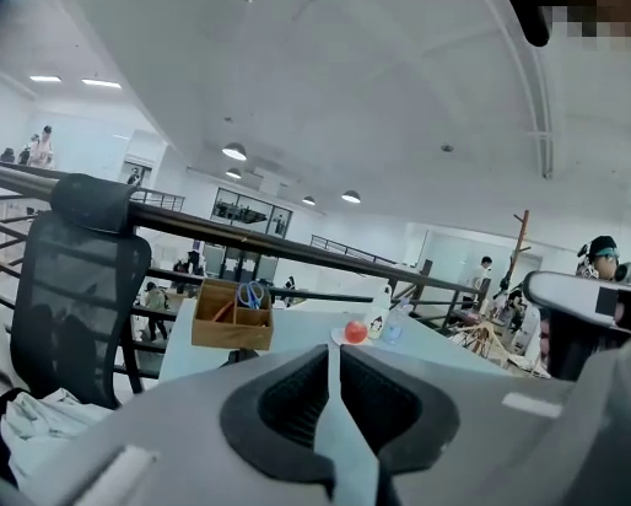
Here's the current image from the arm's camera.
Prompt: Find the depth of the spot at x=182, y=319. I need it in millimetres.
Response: 460 millimetres.

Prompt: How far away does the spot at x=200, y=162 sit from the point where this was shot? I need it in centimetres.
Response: 548.1 centimetres.

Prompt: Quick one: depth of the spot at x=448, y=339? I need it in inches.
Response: 32.5 inches.

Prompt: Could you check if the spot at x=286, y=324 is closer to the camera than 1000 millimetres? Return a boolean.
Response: True

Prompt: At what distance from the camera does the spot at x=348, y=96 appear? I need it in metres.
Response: 2.657 metres.

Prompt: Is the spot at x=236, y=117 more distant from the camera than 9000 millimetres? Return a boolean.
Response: False

